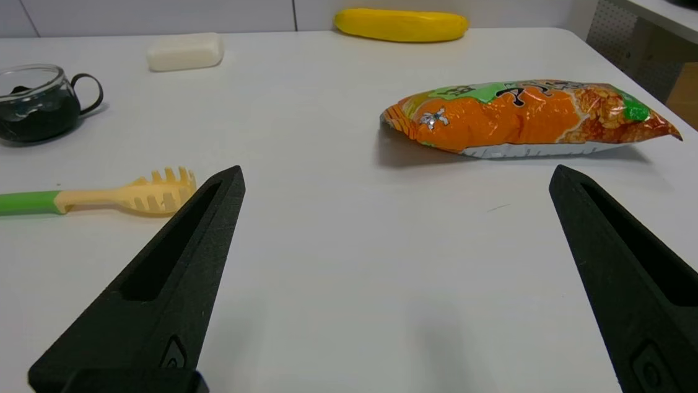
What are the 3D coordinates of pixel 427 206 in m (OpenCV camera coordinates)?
(0.056, 0.007, 0.281)

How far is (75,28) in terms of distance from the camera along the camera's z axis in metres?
0.634

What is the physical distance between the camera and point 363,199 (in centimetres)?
29.1

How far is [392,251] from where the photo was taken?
0.820 ft

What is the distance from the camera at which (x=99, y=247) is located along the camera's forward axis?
0.264m

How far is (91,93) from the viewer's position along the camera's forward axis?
0.463 metres

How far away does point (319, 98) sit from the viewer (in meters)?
0.422

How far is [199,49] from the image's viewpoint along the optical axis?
500 mm

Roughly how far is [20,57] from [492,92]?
2.092ft

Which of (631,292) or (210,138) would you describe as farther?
(210,138)

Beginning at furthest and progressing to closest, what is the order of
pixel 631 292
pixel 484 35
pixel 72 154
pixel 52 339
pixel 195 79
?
pixel 484 35 > pixel 195 79 > pixel 72 154 > pixel 52 339 > pixel 631 292

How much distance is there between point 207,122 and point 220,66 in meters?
0.150

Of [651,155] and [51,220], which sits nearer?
[51,220]

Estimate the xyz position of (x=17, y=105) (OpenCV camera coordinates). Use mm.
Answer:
(-282, -77, 348)

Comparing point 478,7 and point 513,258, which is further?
point 478,7

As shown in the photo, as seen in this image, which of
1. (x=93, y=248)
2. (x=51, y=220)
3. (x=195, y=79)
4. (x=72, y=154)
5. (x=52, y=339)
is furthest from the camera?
(x=195, y=79)

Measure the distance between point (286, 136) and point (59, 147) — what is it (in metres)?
0.207

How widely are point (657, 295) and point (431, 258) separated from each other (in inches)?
6.82

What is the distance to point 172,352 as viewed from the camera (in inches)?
2.91

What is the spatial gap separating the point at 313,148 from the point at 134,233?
15.0cm

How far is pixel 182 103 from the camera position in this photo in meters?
0.430

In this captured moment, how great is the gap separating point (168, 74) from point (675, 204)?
524 millimetres

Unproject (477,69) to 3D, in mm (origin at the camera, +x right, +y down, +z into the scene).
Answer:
(152, -149, 467)
